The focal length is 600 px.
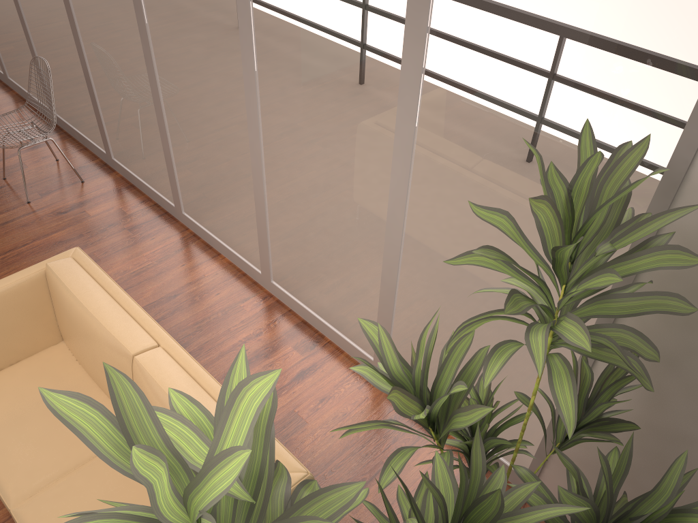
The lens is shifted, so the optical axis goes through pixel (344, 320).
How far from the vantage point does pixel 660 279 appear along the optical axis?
1.91 m

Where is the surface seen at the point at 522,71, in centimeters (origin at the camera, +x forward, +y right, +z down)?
(191, 56, -79)

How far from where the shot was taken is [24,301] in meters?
2.88

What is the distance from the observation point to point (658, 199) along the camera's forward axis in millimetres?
1778

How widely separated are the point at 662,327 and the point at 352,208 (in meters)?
1.47

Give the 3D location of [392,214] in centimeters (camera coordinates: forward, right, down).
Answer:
(269, 21, -47)

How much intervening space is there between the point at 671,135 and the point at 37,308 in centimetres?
276

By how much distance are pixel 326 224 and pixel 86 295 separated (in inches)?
47.6

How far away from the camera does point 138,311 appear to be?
2.70 meters

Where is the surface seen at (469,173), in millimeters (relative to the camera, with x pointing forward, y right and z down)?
(2264, 470, -550)

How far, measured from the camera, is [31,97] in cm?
565

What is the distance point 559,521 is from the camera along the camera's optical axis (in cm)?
168

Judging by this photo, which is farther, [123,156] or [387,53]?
[123,156]

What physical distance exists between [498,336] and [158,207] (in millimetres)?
3090

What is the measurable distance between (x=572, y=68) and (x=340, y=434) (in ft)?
6.87

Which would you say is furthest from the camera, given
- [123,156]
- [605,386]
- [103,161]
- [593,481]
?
[103,161]

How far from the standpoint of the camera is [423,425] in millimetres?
1816

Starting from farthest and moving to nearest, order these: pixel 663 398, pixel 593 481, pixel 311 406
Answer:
pixel 311 406 → pixel 593 481 → pixel 663 398

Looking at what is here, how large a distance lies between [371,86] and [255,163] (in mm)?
1095

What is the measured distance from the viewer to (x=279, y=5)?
2.58 m

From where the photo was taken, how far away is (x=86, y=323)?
8.72 feet

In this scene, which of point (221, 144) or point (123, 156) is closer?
point (221, 144)

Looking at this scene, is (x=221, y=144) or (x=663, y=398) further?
(x=221, y=144)
